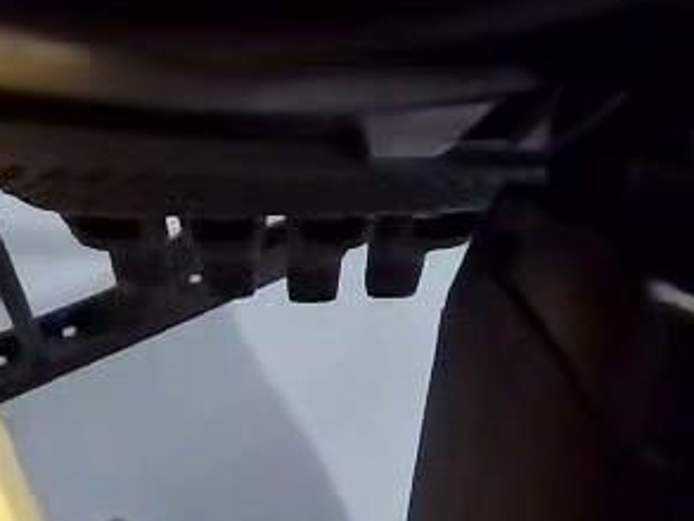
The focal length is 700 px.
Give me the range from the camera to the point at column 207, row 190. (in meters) About 0.074 meters from the camera.
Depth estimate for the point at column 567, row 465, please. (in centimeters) 5.4 centimeters from the camera.
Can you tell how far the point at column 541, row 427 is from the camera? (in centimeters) I'd say 5.7 centimeters.
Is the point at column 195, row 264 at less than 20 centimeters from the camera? yep
